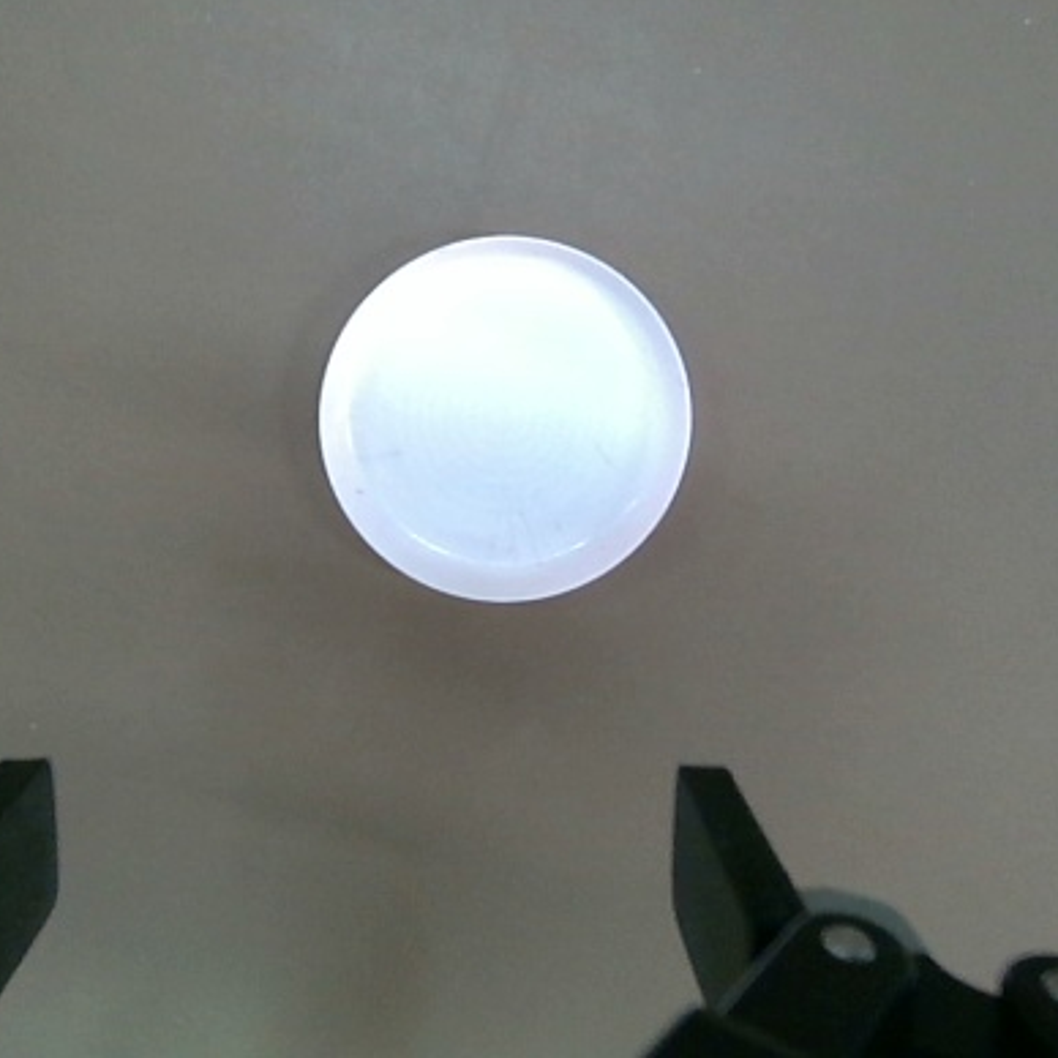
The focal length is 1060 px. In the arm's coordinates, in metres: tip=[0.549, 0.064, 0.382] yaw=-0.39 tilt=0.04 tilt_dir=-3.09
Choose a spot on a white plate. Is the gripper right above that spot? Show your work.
White plate: at (503, 404)
Where the gripper would land: (444, 426)
Gap right in the image ≈ 0.030 m
Gap up in the image ≈ 0.011 m
Image right, in the arm's axes = (cos(yaw), sin(yaw)) = (cos(-0.39), sin(-0.39)) = (0.925, -0.380)
Image up, in the arm's axes = (-sin(yaw), cos(yaw)) = (0.380, 0.925)
Move = gap right × image right + gap up × image up = 0.030 × (0.925, -0.380) + 0.011 × (0.380, 0.925) = (0.032, -0.001) m
Target = tip + move = (0.549, 0.064) + (0.032, -0.001) = (0.581, 0.063) m
Length of the move = √(0.032² + (-0.001)²) = 0.032 m
Lined up (within 0.02 m)? 0.032 ≥ 0.02, so no
